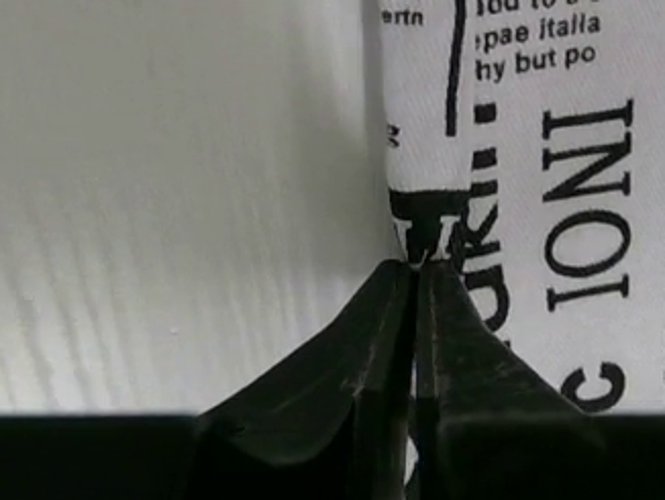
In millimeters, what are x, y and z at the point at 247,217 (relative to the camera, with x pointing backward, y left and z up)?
(-148, 15, 6)

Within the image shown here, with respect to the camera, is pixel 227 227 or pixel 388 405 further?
pixel 227 227

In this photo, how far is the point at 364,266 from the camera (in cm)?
15.5

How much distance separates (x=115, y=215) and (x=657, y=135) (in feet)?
0.331

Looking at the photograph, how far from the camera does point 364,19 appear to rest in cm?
13.3

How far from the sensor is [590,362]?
0.535ft

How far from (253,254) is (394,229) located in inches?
1.04

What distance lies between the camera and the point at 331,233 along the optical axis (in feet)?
0.495

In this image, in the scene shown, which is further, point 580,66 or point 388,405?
point 580,66

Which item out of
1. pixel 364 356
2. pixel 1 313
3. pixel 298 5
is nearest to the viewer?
pixel 364 356

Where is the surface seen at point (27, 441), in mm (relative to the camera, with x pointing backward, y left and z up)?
(-36, 13, -8)

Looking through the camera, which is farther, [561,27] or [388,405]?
[561,27]

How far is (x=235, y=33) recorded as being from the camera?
13.2 cm

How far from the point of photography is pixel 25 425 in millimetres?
37

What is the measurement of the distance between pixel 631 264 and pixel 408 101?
0.189 ft

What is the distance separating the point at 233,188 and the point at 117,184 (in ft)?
0.064

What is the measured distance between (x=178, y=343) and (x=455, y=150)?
65mm

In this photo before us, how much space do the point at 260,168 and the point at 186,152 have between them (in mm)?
13

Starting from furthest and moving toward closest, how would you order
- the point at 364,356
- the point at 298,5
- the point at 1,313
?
the point at 1,313
the point at 298,5
the point at 364,356

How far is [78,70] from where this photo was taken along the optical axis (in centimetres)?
13.4

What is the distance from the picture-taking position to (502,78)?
138mm

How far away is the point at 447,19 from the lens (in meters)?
0.133

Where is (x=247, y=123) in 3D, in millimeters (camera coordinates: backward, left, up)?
(-140, 14, 22)
